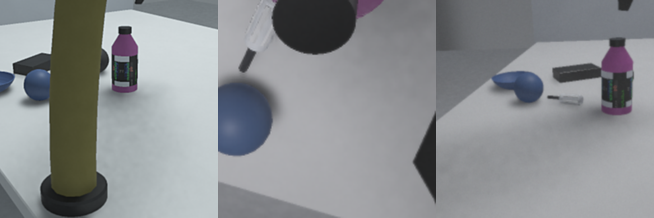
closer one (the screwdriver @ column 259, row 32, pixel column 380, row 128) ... screwdriver @ column 259, row 32
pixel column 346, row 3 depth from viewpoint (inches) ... 5.5
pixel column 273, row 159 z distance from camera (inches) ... 17.4
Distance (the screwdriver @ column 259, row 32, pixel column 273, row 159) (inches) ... 7.3
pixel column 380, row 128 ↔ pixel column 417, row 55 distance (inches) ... 3.4
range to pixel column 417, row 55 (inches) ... 12.9
